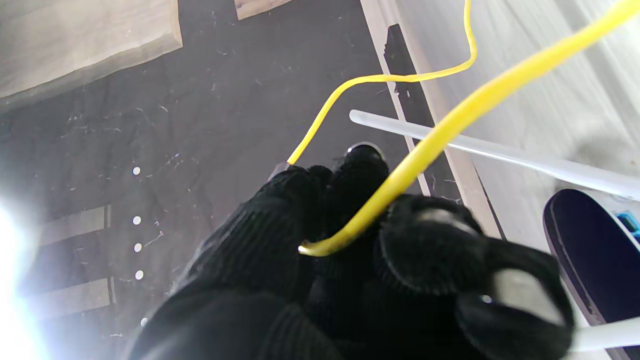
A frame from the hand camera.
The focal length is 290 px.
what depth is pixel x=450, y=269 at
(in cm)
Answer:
Approximately 8.8 cm.
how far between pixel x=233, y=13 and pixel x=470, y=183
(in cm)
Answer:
It comes to 65.6 cm.
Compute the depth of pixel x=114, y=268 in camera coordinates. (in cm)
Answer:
About 60.6 cm.
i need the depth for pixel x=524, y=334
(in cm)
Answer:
Pixel x=524, y=334 sits about 7.7 cm away.
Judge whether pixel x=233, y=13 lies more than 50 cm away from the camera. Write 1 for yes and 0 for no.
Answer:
1
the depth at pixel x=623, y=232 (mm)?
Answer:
Roughly 186 mm.
